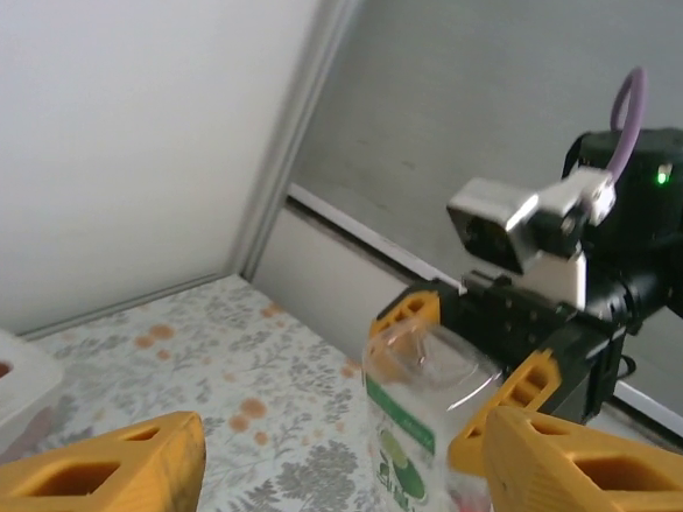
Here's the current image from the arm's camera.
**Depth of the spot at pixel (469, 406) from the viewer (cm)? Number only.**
20.8

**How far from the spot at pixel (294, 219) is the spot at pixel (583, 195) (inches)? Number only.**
34.0

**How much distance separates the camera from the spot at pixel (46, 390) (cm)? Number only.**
47.1

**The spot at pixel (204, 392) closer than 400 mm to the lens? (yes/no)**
No.

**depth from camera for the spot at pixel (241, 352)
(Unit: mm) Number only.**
784

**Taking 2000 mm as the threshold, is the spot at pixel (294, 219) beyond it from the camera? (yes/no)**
No.

